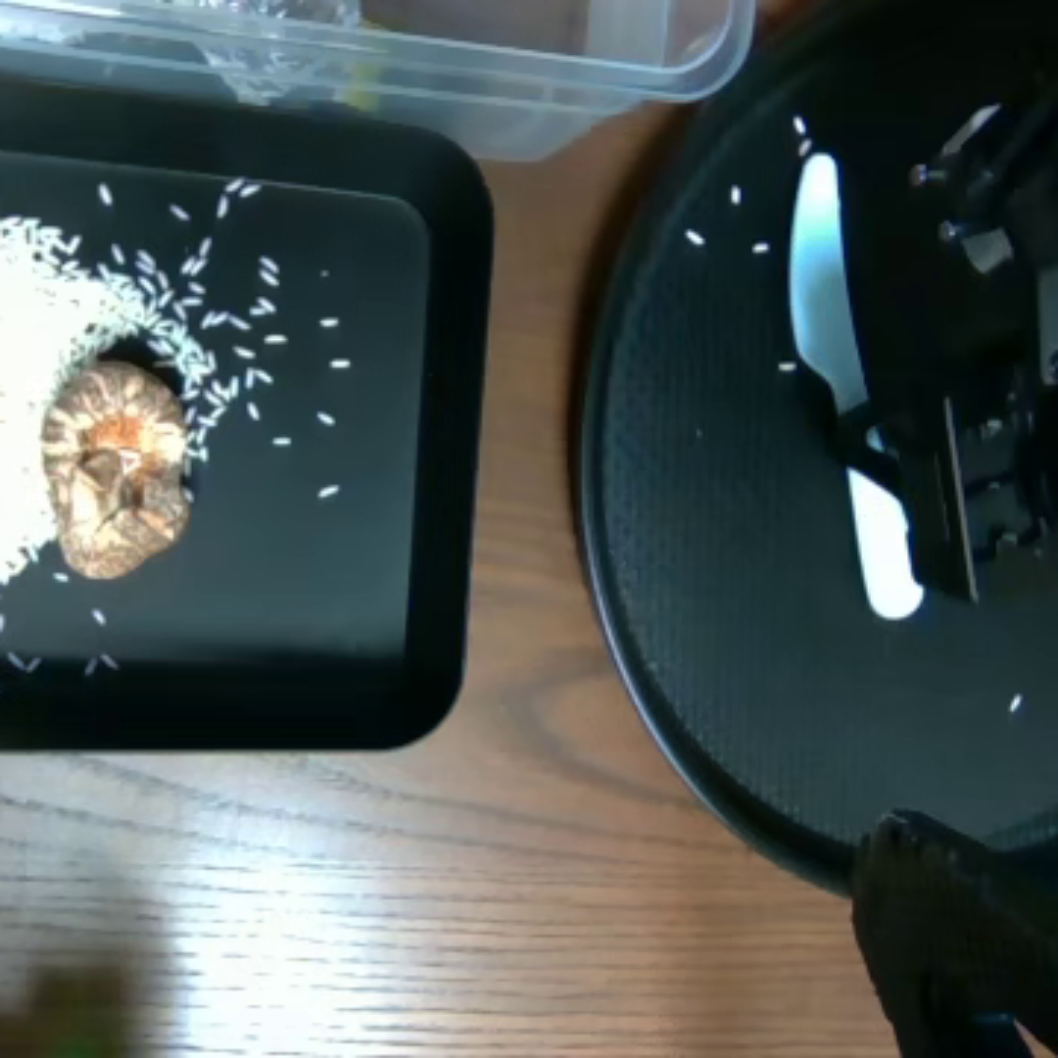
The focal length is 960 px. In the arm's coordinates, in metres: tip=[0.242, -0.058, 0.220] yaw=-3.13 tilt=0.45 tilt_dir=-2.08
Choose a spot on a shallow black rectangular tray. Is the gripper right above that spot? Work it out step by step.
Shallow black rectangular tray: at (289, 627)
Going straight down, the gripper lands at: (249, 582)
Gap right in the picture ≈ 0.013 m
Gap up in the picture ≈ -0.016 m
Picture right, in the arm's axes = (cos(yaw), sin(yaw)) = (cos(-3.13), sin(-3.13)) = (-1.000, -0.012)
Picture up, in the arm's axes = (-sin(yaw), cos(yaw)) = (0.012, -1.000)
Move = gap right × picture right + gap up × picture up = 0.013 × (-1.000, -0.012) + (-0.016) × (0.012, -1.000) = (-0.013, 0.016) m
Goal = tip + move = (0.242, -0.058) + (-0.013, 0.016) = (0.229, -0.042) m
Distance to move = √((-0.013)² + 0.016²) = 0.021 m
Lined up (within 0.02 m)? 0.021 ≥ 0.02, so no
